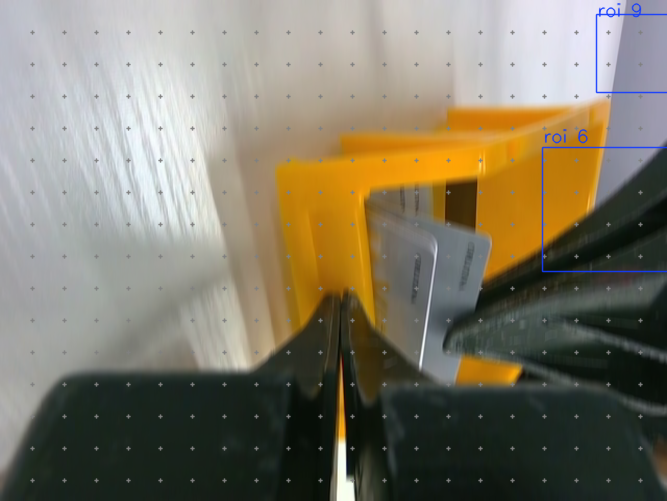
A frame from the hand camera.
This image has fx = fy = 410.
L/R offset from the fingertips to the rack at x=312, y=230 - Left 10 mm.
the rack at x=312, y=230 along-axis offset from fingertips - 14 mm.
